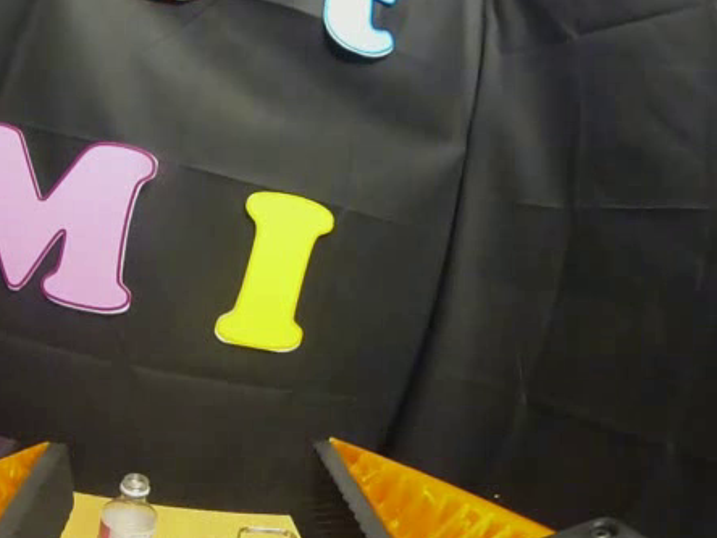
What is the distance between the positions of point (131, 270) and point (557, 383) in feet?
2.456

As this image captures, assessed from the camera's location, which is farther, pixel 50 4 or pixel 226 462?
pixel 226 462

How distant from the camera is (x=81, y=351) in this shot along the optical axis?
785 millimetres

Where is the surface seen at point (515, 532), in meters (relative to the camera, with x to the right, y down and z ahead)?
(0.038, 0.062, 0.096)

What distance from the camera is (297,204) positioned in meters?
0.923

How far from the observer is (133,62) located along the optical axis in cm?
76.9

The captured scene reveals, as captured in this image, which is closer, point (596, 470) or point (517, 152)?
point (596, 470)

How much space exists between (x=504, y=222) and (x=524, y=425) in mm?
429

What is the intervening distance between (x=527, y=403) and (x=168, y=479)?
2.175 feet

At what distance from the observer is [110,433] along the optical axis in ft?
2.685

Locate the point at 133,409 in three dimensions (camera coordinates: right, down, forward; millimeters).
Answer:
(-375, 290, 833)

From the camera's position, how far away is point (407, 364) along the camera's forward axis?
1.066m

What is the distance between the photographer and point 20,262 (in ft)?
2.384

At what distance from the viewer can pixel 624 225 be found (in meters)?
0.781

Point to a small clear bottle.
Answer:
[123,537]

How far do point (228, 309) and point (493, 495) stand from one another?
2.056 feet

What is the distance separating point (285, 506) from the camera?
3.244 ft
